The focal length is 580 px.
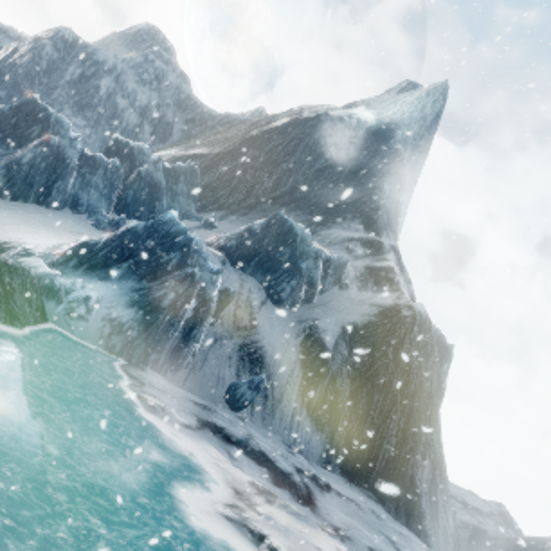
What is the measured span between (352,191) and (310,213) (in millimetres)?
4712

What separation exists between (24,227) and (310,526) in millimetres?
21569

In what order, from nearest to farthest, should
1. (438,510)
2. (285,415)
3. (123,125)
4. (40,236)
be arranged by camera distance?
1. (285,415)
2. (40,236)
3. (438,510)
4. (123,125)

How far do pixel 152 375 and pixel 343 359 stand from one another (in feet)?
41.6

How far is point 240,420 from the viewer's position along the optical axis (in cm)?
2335

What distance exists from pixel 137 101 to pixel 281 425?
67.0 m

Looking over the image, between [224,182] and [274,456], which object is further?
[224,182]

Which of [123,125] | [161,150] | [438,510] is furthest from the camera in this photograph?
[123,125]

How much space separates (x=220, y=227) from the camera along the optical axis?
42.3 metres

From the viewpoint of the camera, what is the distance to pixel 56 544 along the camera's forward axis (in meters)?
6.95

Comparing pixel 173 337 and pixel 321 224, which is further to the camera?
pixel 321 224

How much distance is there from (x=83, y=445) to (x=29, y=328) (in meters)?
6.58

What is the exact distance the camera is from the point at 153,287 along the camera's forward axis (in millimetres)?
24377

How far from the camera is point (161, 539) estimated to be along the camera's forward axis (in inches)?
356

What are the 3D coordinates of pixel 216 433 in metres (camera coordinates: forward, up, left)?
(17.97, -5.12, 1.90)

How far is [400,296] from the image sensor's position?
38.6 m

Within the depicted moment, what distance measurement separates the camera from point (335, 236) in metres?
41.8

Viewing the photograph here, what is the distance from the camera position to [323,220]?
45510 millimetres

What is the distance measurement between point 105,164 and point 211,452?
26733 millimetres

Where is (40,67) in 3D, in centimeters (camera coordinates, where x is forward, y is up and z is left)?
(7601, 2482, 2916)

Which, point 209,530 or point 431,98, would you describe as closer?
point 209,530

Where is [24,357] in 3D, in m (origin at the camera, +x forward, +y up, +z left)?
(14.29, -2.11, 6.43)

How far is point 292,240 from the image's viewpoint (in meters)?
33.3
